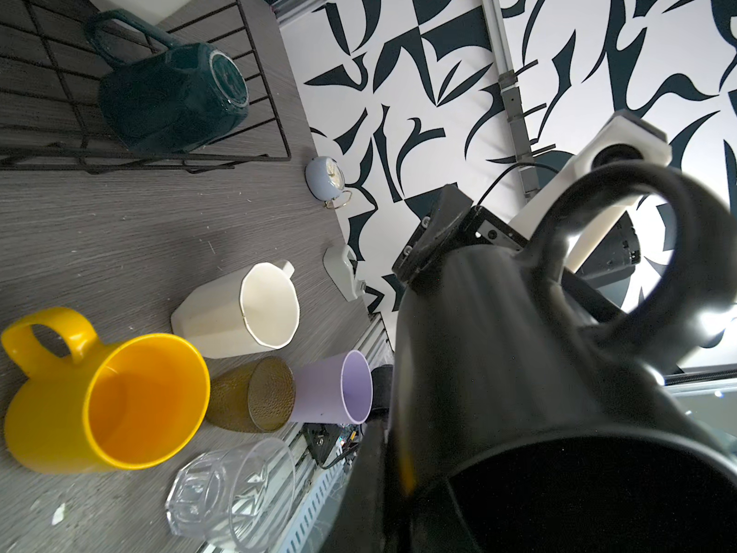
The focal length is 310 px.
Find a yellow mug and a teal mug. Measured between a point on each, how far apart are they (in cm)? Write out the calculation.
Yellow mug: at (145, 374), depth ≈ 26.2 cm
Teal mug: at (172, 100), depth ≈ 27.4 cm
Gap in the image plane ≈ 22.3 cm
Depth gap = 27.4 − 26.2 = 1.2 cm
Straight-line distance = √(gap in the image plane² + depth gap²) = √(22.3² + 1.2²) = 22.3 cm
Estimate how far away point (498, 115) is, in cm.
67.9
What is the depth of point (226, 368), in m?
0.379
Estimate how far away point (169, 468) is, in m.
0.297
